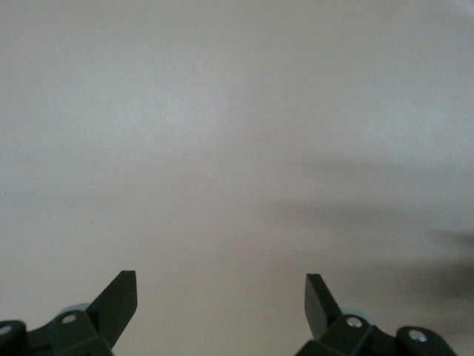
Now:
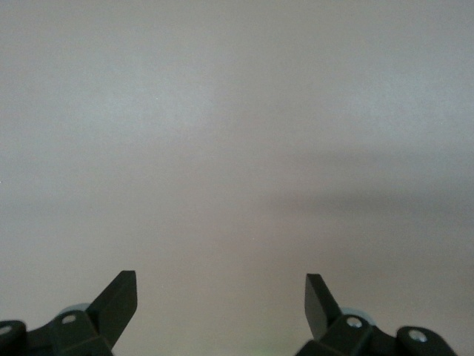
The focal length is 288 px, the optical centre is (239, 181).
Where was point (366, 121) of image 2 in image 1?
[382, 155]
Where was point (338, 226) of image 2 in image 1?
[347, 261]
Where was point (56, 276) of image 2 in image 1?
[53, 292]
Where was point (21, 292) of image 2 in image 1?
[15, 307]
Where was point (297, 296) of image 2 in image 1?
[300, 330]
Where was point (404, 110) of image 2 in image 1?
[422, 146]
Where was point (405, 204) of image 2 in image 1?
[418, 242]
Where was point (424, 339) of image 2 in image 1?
on the gripper
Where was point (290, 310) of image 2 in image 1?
[292, 344]
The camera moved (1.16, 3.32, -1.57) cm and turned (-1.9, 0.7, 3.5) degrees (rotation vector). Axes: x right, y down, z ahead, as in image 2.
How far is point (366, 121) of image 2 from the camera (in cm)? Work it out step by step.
In image 1: (382, 155)
Lens distortion: small
Without the rotation = (382, 155) rotated by (1.9, -0.7, -3.5) degrees = (376, 137)
Disparity in y = 137 - 121 = 16 px
Pixels from centre = 137 - 181 = -44 px
Depth = (focal length * move down - pixels from centre * move ahead) / disparity = (288 * 3.32 - (-44) * (-1.57)) / 16 = (956.16 - 69.08) / 16 = 887.08 / 16 = 55.4 cm
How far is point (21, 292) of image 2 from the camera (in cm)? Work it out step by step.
In image 1: (15, 307)
Lens distortion: small
Without the rotation = (15, 307) rotated by (1.9, -0.7, -3.5) degrees = (20, 310)
Disparity in y = 310 - 292 = 18 px
Pixels from centre = 310 - 181 = 129 px
Depth = (focal length * move down - pixels from centre * move ahead) / disparity = (288 * 3.32 - 129 * (-1.57)) / 18 = (956.16 - (-202.53)) / 18 = 1158.69 / 18 = 64.4 cm
